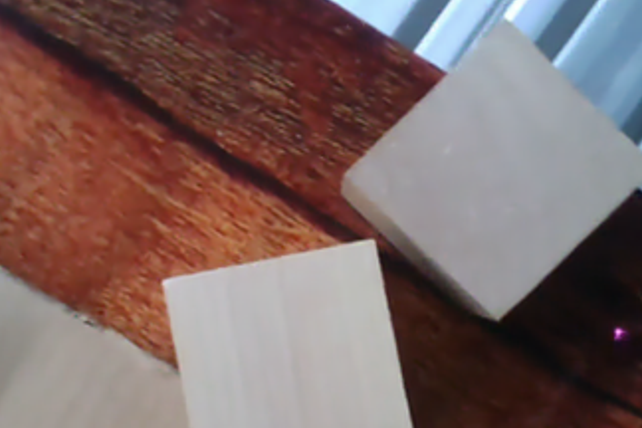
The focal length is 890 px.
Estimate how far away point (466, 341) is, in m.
0.303
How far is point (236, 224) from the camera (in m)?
0.300
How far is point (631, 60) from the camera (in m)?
0.300
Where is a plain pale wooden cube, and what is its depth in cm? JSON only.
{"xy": [504, 167], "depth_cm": 23.9}
